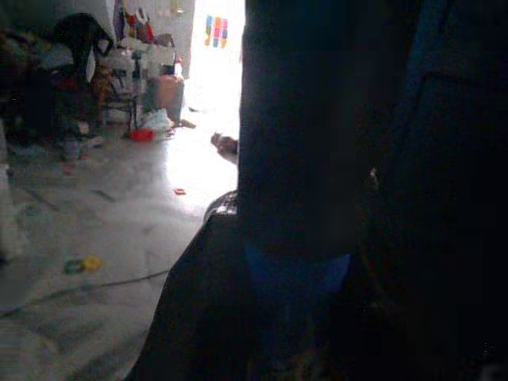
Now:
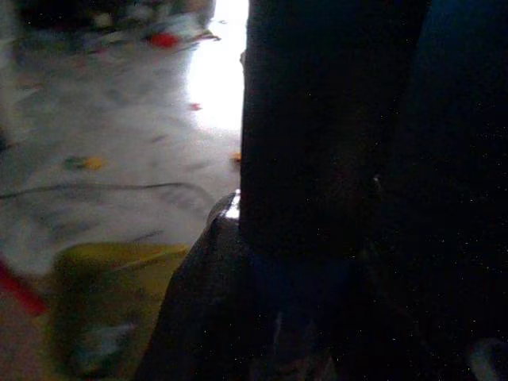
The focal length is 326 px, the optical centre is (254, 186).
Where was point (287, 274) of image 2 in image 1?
on the gripper
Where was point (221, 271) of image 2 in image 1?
on the gripper
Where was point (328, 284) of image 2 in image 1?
on the gripper
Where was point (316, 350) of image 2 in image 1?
on the gripper
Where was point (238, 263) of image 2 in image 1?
on the gripper
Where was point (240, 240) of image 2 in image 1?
on the gripper
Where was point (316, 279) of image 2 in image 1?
on the gripper
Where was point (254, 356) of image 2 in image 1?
on the gripper
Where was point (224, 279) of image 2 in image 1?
on the gripper
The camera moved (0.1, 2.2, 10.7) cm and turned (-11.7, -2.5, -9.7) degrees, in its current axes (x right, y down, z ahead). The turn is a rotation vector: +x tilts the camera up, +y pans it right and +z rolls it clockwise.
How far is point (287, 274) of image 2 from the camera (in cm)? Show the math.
In image 1: it moves with the camera, so can't triangulate
Estimated depth: about 6.2 cm
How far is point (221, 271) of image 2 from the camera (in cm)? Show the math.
In image 1: it moves with the camera, so can't triangulate
Estimated depth: about 6.1 cm
